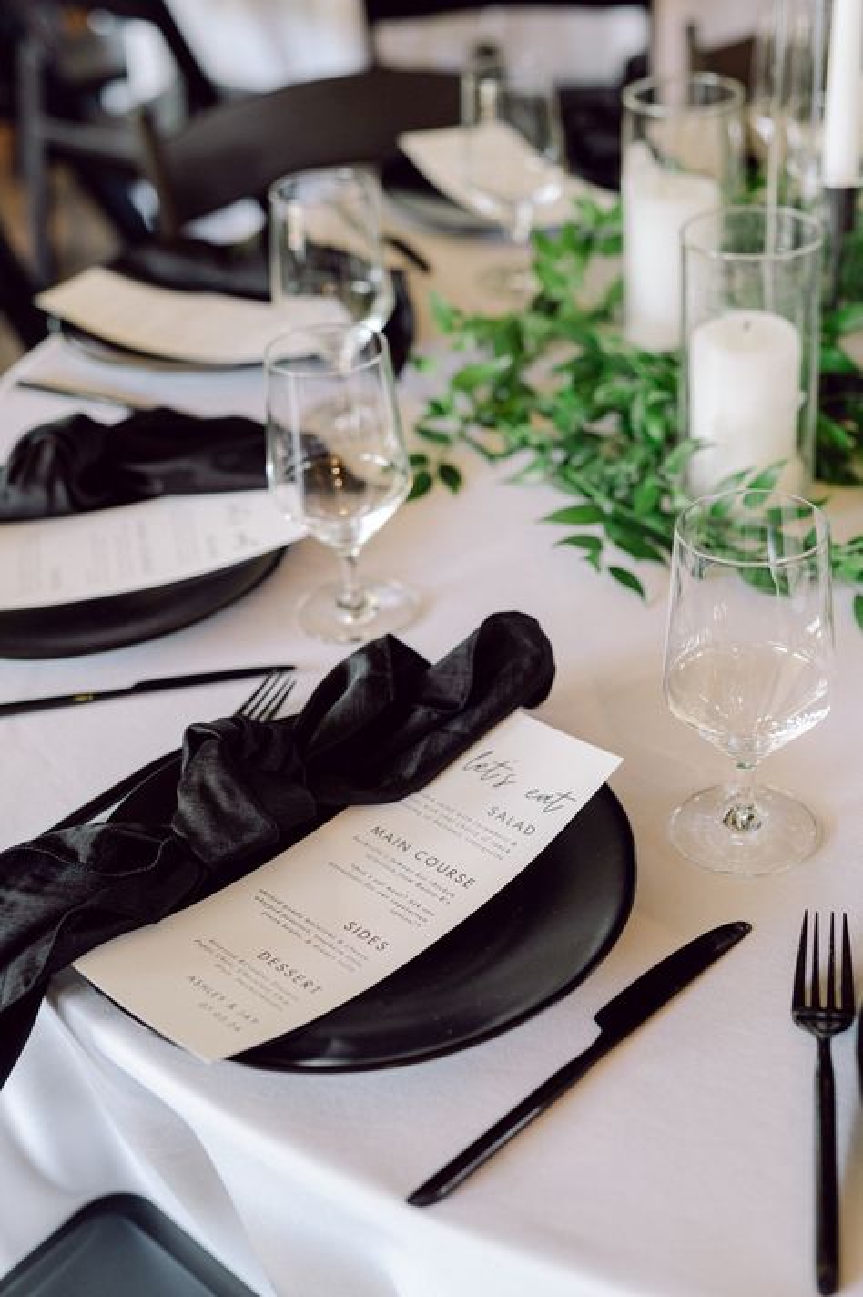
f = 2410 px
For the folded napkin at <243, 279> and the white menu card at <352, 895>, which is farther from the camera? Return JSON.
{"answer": "folded napkin"}
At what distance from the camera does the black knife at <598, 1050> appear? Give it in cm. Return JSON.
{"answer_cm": 94.8}
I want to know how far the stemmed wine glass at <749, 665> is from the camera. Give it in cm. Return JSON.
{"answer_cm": 105.5}
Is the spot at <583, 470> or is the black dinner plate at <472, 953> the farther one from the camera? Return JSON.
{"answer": "spot at <583, 470>"}
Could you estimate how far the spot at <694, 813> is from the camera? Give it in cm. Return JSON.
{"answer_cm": 106.6}
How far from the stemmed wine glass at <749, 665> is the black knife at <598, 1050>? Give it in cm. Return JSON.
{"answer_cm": 19.9}
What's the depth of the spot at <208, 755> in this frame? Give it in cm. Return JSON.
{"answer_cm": 103.6}
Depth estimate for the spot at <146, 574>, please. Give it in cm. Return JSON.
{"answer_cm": 126.0}
